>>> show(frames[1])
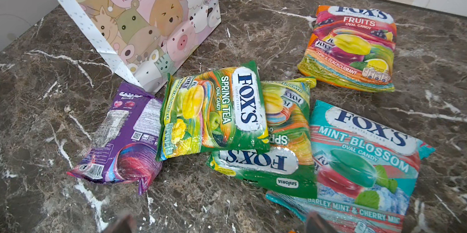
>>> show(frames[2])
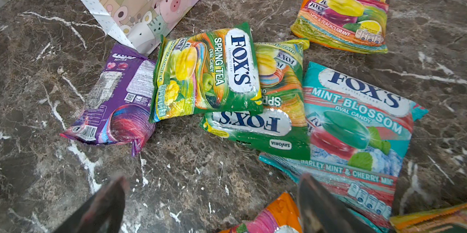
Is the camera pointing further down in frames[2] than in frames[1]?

yes

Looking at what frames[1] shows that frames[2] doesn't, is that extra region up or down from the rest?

up

